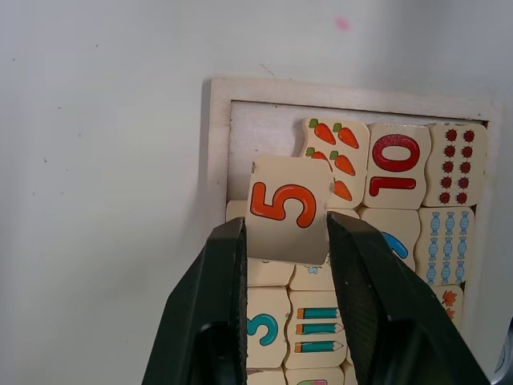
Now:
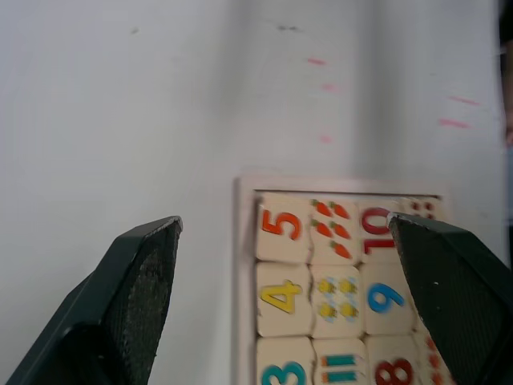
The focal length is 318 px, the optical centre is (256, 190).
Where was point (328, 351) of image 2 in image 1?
[305, 304]
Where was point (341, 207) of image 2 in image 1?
[348, 131]
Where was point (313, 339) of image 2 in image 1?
[291, 291]
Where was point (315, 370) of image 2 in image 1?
[289, 321]
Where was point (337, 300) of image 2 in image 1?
hidden
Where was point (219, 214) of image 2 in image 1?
[181, 133]
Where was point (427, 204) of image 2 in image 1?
[468, 134]
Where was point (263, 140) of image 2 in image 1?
[249, 24]
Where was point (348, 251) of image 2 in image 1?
[349, 191]
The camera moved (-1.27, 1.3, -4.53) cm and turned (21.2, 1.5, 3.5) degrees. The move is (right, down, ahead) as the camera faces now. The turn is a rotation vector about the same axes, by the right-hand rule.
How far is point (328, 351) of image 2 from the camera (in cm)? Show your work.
In image 1: (305, 304)
Lens distortion: small
Without the rotation = (305, 304) rotated by (-21.2, -1.5, -3.5) degrees = (320, 460)
Parallax in y = 460 - 351 = 109 px
Pixels from centre = 460 - 190 = 270 px
Depth = (focal length · move down - pixels from centre · move ahead) / parallax = (318 · 1.3 - 270 · (-4.53)) / 109 = (413.4 - (-1223.1)) / 109 = 1636.5 / 109 = 15.0 cm
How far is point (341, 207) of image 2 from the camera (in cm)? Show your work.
In image 1: (348, 131)
Lens distortion: small
Without the rotation = (348, 131) rotated by (-21.2, -1.5, -3.5) degrees = (339, 245)
Parallax in y = 245 - 207 = 38 px
Pixels from centre = 245 - 190 = 55 px
Depth = (focal length · move down - pixels from centre · move ahead) / parallax = (318 · 1.3 - 55 · (-4.53)) / 38 = (413.4 - (-249.15)) / 38 = 662.55 / 38 = 17.4 cm
